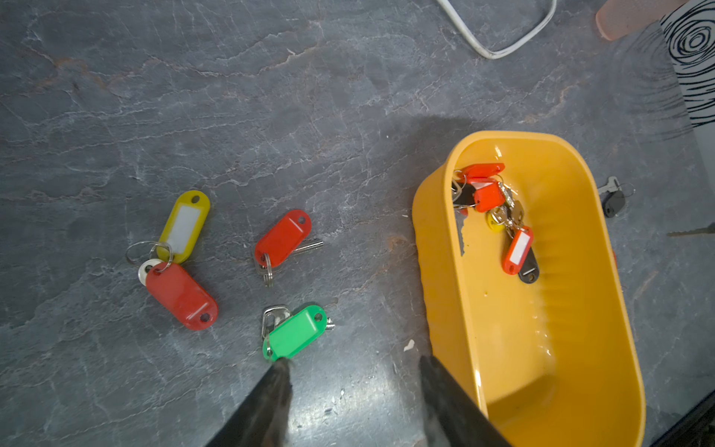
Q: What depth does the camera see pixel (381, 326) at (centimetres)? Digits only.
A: 20.7
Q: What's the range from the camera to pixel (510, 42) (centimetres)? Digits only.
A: 31.6
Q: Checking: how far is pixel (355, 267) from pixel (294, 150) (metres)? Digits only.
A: 0.102
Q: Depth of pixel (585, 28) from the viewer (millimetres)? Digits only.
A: 378
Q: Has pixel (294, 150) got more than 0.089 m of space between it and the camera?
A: yep
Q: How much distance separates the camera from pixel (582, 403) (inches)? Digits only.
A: 9.1
